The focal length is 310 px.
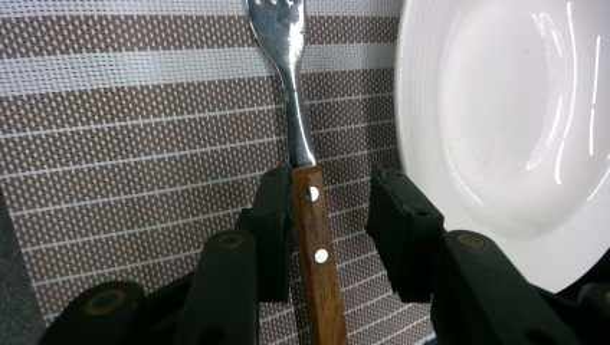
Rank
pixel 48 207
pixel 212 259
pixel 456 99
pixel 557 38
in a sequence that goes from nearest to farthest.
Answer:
pixel 212 259
pixel 48 207
pixel 456 99
pixel 557 38

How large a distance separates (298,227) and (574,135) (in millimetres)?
192

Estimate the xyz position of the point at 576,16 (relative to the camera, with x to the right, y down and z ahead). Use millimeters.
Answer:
(154, -88, 176)

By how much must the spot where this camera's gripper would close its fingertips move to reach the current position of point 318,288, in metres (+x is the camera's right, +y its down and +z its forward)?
(-0.004, 0.036, 0.002)

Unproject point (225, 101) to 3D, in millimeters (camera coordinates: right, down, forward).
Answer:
(-30, -26, 116)

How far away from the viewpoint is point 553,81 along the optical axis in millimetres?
185

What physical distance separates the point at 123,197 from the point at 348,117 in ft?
0.309

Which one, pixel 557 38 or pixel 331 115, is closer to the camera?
pixel 331 115

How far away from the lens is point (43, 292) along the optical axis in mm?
102

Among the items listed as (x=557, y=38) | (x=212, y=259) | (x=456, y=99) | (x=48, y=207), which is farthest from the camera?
(x=557, y=38)

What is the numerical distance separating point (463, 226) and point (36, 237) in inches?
6.42

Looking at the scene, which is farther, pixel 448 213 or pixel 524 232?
pixel 524 232

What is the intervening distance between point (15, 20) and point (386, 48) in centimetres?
13.2

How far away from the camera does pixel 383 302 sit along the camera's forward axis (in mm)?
163

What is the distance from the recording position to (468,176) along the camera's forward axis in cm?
16.6

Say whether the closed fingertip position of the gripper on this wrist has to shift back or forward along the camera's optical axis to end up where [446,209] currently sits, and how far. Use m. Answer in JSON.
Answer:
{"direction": "forward", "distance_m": 0.021}

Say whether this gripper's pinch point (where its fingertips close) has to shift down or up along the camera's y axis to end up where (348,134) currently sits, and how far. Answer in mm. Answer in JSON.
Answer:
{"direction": "up", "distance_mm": 23}

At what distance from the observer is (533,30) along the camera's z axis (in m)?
0.171

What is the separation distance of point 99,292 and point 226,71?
8.4 cm

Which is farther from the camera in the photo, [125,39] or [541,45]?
[541,45]

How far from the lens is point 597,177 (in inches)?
7.36

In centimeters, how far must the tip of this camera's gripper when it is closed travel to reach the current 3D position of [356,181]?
3.6

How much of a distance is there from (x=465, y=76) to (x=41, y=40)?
6.82 inches

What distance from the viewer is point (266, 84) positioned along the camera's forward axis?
122 millimetres

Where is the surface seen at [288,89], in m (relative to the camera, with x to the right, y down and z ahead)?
(-0.006, -0.033, 0.124)

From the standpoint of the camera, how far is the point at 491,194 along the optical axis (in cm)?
17.3

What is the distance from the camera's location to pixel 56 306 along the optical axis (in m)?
0.104
